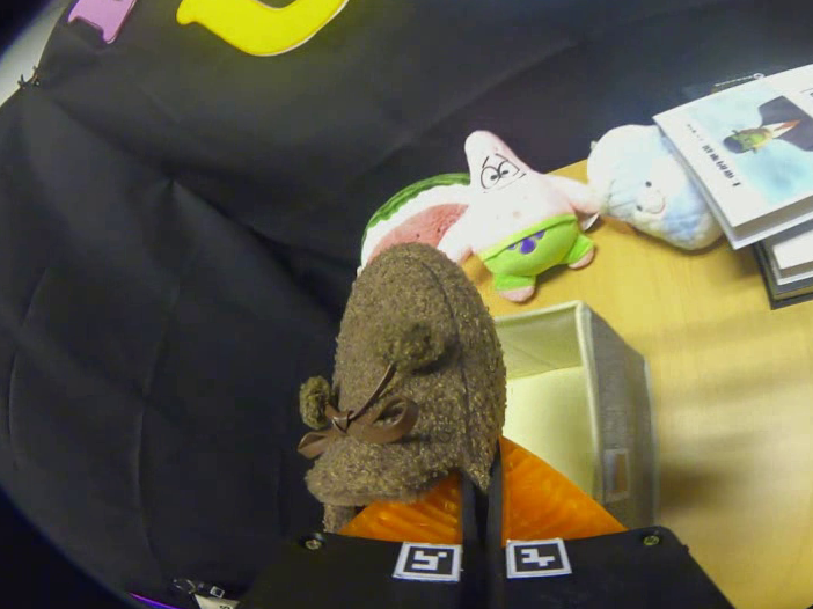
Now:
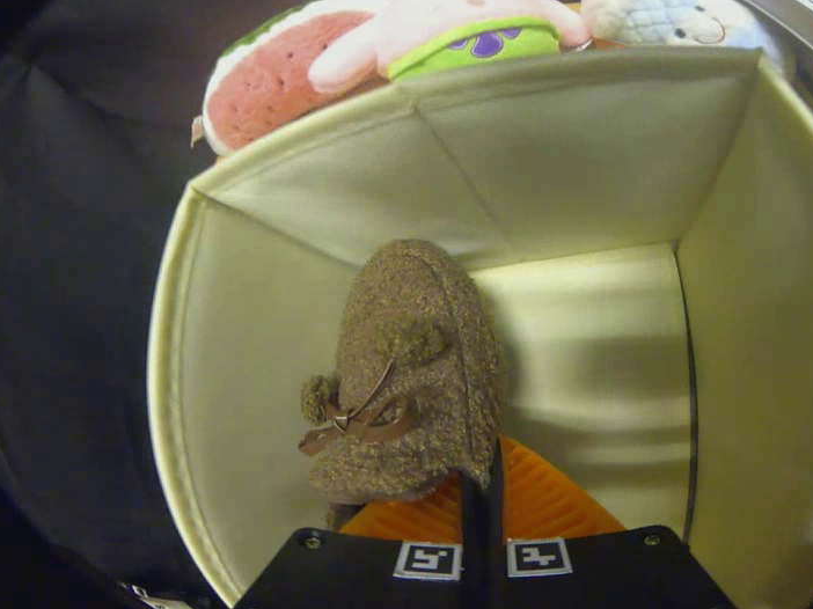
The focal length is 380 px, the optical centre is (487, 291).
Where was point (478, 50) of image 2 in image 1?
[523, 249]
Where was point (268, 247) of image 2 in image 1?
hidden
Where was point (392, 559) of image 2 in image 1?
on the gripper
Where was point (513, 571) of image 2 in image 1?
on the gripper
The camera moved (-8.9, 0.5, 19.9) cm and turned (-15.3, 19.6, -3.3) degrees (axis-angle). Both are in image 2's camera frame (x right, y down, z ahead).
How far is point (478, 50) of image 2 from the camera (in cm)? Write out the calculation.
Same point in image 1: (523, 249)
Lens distortion: too large to triangulate
Estimated depth ≈ 19.6 cm
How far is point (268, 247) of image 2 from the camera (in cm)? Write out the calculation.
Same point in image 1: hidden, so can't triangulate
Estimated depth ≈ 13.5 cm
